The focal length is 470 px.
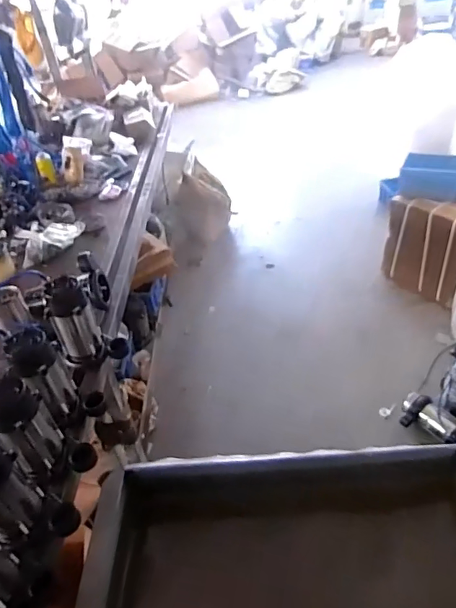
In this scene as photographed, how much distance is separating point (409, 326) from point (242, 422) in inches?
39.32

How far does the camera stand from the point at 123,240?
67.04 inches

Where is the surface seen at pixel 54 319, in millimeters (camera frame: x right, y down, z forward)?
(-404, 38, 1088)

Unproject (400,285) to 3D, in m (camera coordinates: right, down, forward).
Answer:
(0.891, -0.092, 2.409)

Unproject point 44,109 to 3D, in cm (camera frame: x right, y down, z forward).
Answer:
(-99.4, -104.3, 259.8)

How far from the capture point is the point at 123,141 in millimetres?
2321

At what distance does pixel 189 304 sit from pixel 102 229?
0.909 m

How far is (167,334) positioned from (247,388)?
1.693 ft

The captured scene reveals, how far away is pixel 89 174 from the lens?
6.903 ft

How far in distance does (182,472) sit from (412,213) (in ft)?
6.097

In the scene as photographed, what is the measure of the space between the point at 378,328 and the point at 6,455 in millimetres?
2148

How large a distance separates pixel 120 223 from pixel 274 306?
119.8cm

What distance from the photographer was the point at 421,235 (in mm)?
2290

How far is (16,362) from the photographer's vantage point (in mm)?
905

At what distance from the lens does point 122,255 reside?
5.190 feet

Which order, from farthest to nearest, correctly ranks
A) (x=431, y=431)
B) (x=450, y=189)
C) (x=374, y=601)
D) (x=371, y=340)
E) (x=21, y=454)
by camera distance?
1. (x=371, y=340)
2. (x=450, y=189)
3. (x=431, y=431)
4. (x=374, y=601)
5. (x=21, y=454)

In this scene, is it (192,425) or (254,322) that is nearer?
(192,425)

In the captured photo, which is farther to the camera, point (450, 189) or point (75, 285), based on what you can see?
point (450, 189)

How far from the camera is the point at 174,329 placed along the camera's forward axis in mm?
2505

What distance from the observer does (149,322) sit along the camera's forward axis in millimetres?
2336

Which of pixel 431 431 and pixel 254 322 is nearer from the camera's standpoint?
pixel 431 431

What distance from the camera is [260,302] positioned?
272.4 cm

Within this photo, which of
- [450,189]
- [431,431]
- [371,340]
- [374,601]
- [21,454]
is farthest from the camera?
[371,340]
